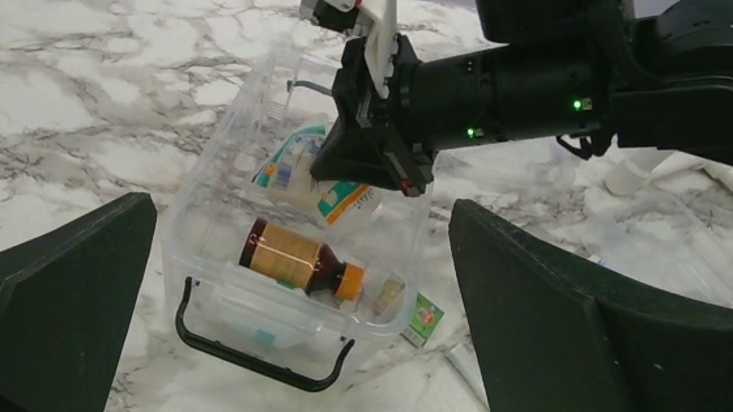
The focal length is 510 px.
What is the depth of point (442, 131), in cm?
30.3
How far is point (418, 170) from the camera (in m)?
0.33
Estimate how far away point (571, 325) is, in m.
0.08
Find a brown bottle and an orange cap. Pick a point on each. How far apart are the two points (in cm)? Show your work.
Brown bottle: pixel (302, 262), depth ≈ 40.5 cm
Orange cap: pixel (354, 275), depth ≈ 41.6 cm
Difference in the image plane ≈ 4.4 cm
Depth difference = 41.6 - 40.5 = 1.1 cm
Total distance = √(difference in the image plane² + depth difference²) = √(4.4² + 1.1²) = 4.5 cm
